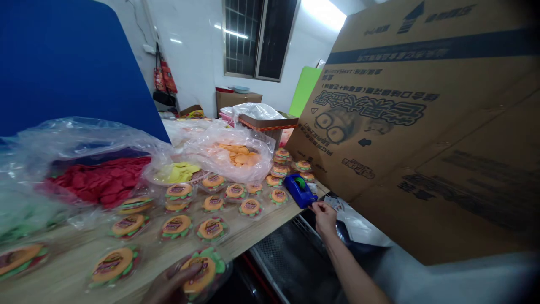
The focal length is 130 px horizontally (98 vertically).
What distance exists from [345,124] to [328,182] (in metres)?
0.323

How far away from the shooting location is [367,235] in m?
0.635

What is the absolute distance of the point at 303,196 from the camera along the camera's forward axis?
18.26 inches

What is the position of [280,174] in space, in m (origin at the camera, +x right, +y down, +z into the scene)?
(0.064, 0.119, 0.525)

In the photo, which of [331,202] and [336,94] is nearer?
[336,94]

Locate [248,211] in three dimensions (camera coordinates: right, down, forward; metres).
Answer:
(-0.048, 0.239, 0.397)

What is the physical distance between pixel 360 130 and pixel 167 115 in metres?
1.530

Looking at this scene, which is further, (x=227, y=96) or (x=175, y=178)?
(x=227, y=96)

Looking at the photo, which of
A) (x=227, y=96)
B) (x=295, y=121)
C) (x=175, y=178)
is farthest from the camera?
(x=227, y=96)

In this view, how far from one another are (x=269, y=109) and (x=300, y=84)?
485 millimetres

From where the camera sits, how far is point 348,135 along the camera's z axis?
0.476 m

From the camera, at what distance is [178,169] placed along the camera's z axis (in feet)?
1.707

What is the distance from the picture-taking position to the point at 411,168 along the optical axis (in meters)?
0.354

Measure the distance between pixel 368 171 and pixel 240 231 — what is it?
468 millimetres

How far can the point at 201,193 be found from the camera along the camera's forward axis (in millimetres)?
463

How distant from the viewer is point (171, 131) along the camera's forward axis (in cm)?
71.3

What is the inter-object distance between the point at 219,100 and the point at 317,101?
1554 millimetres

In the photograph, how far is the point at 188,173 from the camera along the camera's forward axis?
536 mm

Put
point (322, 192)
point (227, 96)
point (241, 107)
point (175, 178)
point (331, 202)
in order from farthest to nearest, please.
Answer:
point (227, 96), point (331, 202), point (241, 107), point (322, 192), point (175, 178)

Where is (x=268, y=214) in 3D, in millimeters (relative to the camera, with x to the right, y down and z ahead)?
(14, 264, 422)

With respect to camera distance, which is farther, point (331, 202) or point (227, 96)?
point (227, 96)

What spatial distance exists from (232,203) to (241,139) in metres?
0.329

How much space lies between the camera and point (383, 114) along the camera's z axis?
15.06 inches
